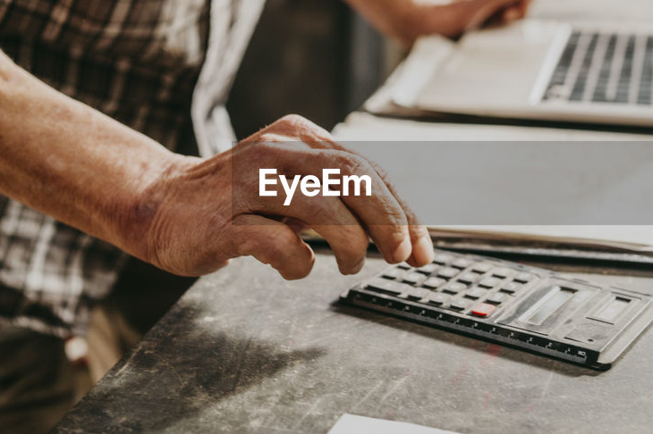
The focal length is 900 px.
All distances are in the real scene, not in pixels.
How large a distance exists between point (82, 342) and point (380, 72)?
1.30 meters

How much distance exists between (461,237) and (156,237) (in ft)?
0.87

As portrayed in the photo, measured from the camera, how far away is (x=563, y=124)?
1.03 meters

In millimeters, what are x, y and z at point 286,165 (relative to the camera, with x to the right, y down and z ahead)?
(-28, -37, 652)

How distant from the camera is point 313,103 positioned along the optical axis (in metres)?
2.51

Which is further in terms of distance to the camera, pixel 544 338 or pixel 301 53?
pixel 301 53

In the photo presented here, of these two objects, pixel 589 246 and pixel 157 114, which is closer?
pixel 589 246

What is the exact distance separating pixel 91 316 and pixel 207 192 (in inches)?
21.8

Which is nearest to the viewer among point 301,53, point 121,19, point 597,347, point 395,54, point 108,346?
point 597,347

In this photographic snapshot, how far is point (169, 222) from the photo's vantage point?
0.69 meters

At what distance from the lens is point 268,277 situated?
768 mm

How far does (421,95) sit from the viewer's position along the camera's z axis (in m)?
1.10

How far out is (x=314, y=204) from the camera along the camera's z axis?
0.65 meters

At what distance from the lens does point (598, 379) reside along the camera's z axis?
60cm

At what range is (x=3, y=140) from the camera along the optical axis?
74 cm

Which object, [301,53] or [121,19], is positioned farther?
[301,53]

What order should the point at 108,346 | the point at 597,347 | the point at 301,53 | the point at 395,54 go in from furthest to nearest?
the point at 395,54 → the point at 301,53 → the point at 108,346 → the point at 597,347

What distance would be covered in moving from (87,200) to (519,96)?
564mm

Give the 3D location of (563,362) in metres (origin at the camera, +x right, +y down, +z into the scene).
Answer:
(0.16, 0.10, 0.62)

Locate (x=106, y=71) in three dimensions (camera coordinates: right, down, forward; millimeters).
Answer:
(-255, -170, 1069)

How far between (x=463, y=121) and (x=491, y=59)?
194 mm

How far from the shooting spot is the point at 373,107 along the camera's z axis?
3.66ft

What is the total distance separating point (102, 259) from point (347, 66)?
1433 mm
